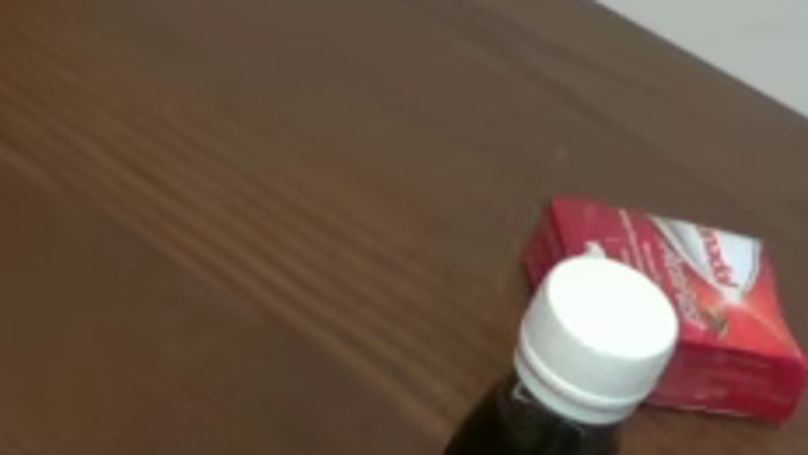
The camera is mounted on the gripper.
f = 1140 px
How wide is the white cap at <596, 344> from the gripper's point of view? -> Approx. 29 mm.
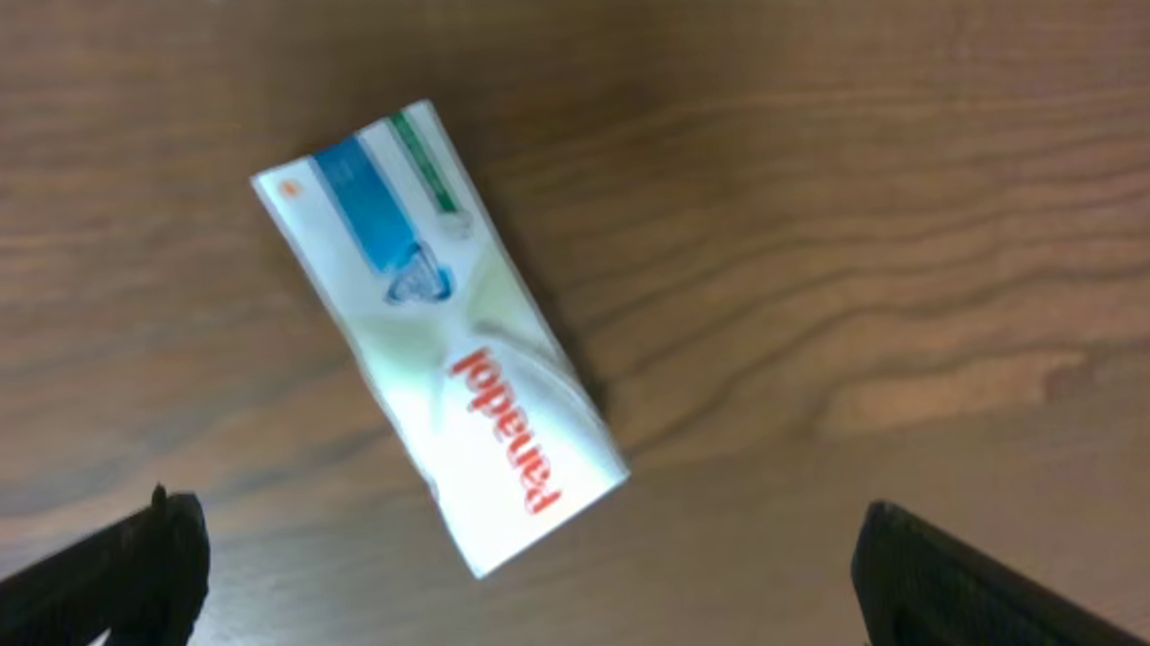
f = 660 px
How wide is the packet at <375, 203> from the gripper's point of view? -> Approx. 49 mm.
